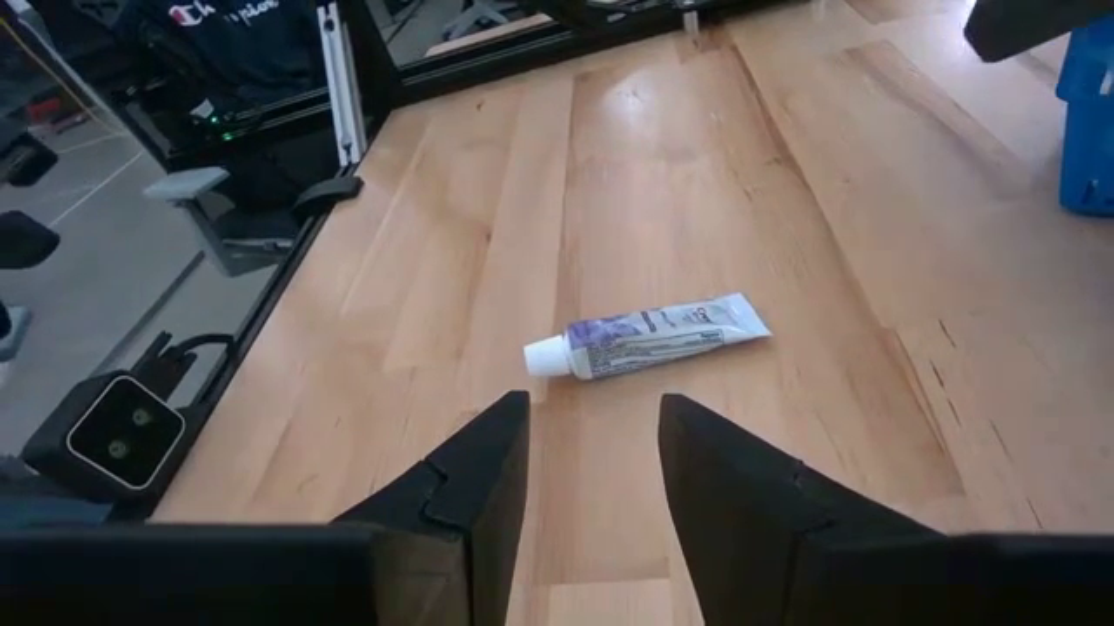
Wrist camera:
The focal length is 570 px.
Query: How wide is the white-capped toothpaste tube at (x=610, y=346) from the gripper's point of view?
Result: 23 millimetres
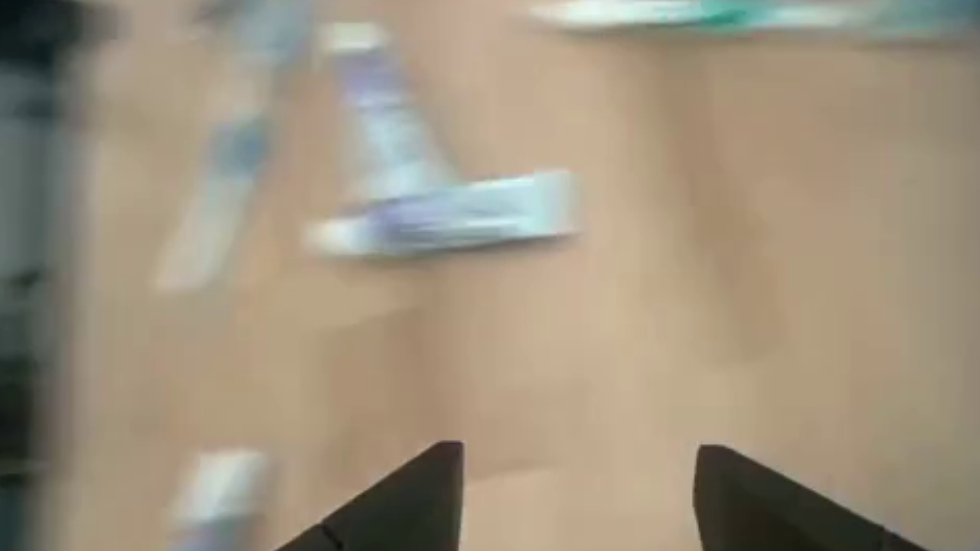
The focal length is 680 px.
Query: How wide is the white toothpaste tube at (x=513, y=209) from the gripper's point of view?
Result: 23 millimetres
